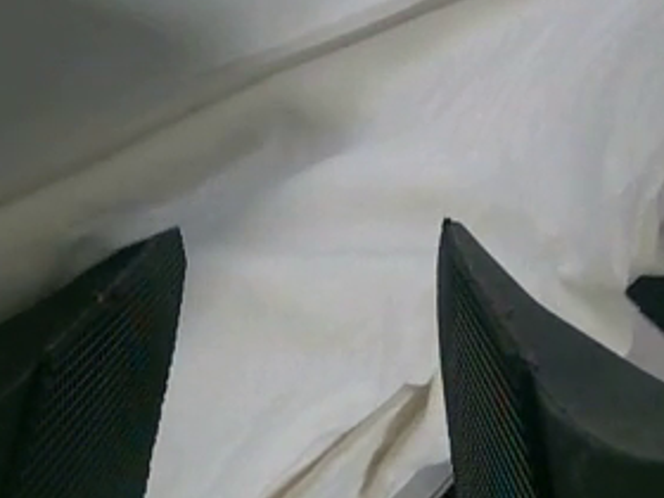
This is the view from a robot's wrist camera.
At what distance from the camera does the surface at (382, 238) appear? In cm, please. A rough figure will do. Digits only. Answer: 22
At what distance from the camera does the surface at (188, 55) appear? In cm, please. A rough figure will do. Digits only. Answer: 12
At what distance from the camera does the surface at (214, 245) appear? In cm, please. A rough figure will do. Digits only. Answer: 16
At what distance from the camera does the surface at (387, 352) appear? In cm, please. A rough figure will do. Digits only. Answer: 28
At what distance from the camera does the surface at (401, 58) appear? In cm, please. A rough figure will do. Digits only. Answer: 17
